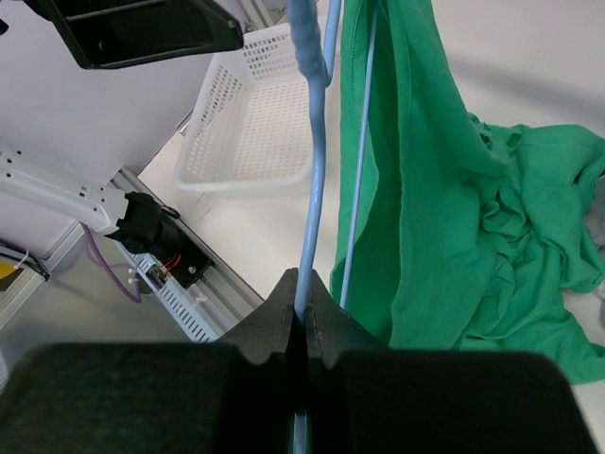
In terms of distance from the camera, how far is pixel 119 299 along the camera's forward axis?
0.71m

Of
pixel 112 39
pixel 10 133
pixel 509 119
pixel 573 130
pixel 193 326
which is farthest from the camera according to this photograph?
pixel 10 133

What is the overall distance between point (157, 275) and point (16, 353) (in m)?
0.37

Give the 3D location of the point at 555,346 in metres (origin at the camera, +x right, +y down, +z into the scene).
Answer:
(0.275, 0.125, 0.399)

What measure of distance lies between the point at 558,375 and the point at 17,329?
102.0 centimetres

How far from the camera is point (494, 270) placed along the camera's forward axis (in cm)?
41.5

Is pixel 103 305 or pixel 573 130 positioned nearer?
pixel 573 130

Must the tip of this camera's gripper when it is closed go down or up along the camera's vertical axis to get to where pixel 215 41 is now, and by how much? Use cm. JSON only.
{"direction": "up", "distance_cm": 10.5}

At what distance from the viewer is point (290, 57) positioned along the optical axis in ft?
2.39

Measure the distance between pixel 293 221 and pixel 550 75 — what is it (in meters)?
0.46

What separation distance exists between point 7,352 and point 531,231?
99.5cm

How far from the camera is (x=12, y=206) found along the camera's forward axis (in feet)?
2.50

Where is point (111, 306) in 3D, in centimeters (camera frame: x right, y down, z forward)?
(-37.4, 14.6, 71.2)

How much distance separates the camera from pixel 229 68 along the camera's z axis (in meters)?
0.75

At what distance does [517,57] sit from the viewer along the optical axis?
591mm

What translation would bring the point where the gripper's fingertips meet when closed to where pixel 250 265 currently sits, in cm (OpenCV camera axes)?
(-8.8, 3.9, 47.6)

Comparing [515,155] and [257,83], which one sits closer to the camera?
[515,155]

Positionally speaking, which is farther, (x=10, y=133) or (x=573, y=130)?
(x=10, y=133)

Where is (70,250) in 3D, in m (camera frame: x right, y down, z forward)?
(-0.533, 0.042, 0.836)

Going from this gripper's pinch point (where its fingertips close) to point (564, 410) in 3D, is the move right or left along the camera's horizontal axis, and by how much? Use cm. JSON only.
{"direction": "right", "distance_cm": 2.3}

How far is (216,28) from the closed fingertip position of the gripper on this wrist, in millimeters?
116

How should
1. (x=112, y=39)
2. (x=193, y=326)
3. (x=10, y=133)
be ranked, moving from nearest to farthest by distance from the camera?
(x=112, y=39) → (x=193, y=326) → (x=10, y=133)

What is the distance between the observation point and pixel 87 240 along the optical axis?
825 millimetres

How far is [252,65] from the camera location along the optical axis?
763 millimetres

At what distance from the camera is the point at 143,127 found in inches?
33.95

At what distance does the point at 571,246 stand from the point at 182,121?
800 millimetres

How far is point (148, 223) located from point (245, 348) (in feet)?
1.93
